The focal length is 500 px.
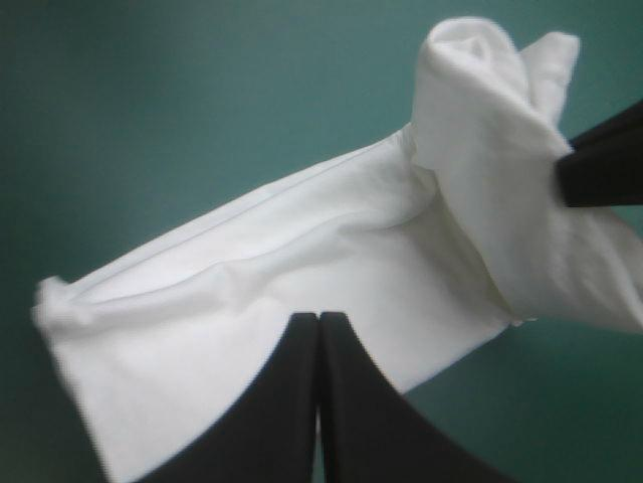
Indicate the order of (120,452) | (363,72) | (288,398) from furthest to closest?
(363,72) > (120,452) > (288,398)

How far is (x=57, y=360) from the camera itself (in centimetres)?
29.0

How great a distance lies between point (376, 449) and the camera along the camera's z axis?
65 millimetres

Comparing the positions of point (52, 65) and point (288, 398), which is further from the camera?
point (52, 65)

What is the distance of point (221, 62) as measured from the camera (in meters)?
0.370

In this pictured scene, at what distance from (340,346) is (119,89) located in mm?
311

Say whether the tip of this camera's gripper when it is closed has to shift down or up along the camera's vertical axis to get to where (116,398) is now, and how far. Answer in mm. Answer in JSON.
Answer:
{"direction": "down", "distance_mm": 73}

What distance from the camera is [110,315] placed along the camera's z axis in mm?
294

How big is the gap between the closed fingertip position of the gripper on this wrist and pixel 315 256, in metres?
0.209

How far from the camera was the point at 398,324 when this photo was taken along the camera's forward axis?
32.9 centimetres

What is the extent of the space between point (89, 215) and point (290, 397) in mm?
283

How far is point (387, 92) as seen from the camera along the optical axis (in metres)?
0.392

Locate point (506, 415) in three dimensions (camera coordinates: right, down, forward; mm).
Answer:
(127, 133, 336)

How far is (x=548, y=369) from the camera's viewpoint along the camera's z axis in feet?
1.147

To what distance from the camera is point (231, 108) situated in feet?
1.187

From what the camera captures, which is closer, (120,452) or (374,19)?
(120,452)

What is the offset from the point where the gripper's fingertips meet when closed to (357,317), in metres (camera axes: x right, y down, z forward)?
(0.024, 0.034, 0.205)

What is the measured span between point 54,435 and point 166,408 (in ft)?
0.211

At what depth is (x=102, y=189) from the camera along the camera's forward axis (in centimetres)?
32.8

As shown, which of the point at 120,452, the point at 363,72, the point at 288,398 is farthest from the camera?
the point at 363,72

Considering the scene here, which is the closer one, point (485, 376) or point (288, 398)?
point (288, 398)

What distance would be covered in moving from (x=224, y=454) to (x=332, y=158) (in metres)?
0.312

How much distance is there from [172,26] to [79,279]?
193 millimetres

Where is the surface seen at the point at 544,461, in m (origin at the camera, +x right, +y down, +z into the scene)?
(0.149, 0.161, 0.331)

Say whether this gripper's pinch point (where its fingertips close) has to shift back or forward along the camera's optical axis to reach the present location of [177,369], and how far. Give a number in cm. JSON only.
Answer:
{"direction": "forward", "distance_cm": 17.8}

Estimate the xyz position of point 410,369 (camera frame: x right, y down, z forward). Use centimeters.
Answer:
(6.0, 9.9, 32.2)

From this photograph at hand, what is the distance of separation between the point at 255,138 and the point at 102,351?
0.562ft
